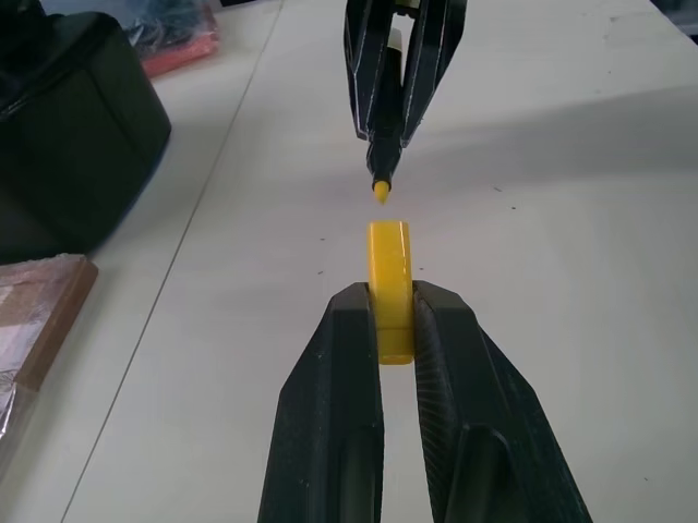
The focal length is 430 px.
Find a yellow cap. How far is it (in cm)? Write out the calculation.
Pixel: (388, 236)
Opposite edges: (387, 221), (394, 362)
Size in pixels = √((394 - 387)² + (362 - 221)²) = 141 px
Physical size ≈ 3.2 cm
Depth = focal length × physical size / size in pixels = 430 × 3.2 / 141 = 9.8 cm
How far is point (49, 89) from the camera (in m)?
0.27
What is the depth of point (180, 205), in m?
0.34
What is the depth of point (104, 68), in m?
0.32
